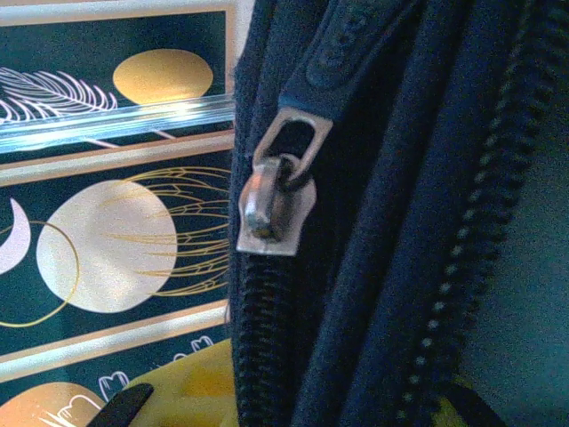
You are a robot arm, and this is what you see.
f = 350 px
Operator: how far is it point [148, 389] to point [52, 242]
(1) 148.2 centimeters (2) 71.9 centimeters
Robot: (2)
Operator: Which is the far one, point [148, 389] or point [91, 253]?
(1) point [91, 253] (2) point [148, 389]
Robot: (1)
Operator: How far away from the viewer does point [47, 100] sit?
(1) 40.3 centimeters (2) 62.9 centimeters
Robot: (2)
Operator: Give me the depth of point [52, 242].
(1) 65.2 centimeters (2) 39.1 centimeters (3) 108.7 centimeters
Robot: (1)
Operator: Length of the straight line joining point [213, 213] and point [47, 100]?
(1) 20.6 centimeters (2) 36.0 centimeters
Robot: (2)
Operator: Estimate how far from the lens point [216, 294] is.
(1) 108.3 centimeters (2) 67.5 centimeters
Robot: (2)
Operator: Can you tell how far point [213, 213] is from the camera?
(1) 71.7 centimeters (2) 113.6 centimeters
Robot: (1)
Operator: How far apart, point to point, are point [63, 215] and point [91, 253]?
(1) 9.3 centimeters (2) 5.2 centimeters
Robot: (1)
